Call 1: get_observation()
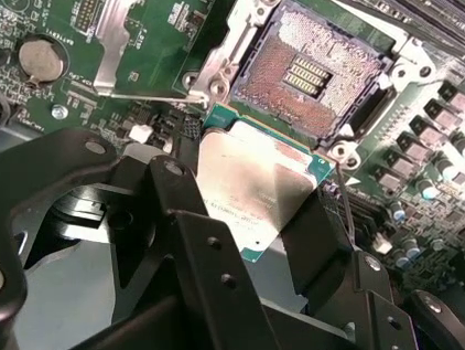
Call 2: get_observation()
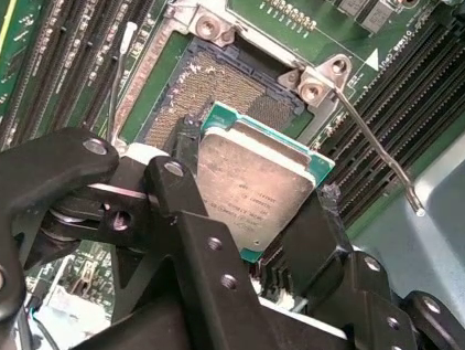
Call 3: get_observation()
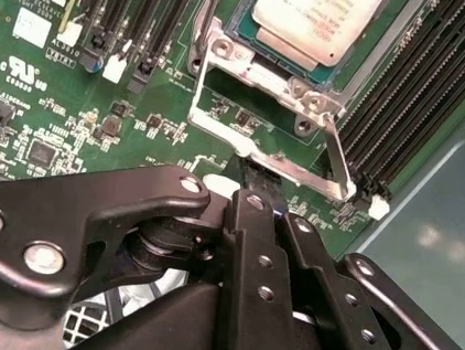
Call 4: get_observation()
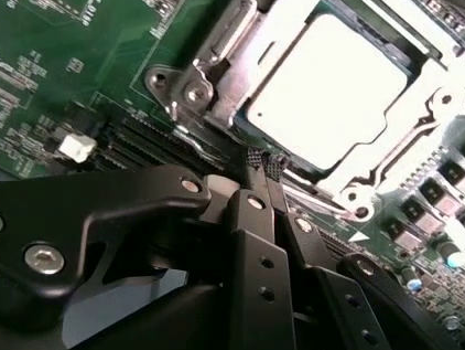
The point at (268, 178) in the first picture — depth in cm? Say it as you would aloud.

fifteen centimetres

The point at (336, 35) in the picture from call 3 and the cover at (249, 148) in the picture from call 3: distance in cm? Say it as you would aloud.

six centimetres

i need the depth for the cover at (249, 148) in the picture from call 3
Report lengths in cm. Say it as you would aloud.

seventeen centimetres

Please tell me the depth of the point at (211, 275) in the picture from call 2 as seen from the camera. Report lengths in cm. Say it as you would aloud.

eight centimetres

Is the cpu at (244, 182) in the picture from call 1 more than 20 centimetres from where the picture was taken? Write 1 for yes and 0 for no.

0

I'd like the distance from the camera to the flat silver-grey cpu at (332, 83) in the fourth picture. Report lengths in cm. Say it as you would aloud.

fourteen centimetres

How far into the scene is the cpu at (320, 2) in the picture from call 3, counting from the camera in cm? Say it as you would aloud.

seventeen centimetres

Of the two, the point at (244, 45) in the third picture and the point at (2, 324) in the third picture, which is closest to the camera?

the point at (2, 324) in the third picture

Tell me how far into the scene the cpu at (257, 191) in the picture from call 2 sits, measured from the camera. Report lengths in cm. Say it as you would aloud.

fifteen centimetres

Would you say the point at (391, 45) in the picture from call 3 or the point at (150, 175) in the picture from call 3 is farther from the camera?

the point at (391, 45) in the picture from call 3

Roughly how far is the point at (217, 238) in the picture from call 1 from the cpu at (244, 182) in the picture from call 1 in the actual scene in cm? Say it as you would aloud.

six centimetres

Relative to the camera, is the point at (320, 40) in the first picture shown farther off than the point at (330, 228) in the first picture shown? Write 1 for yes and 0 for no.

1

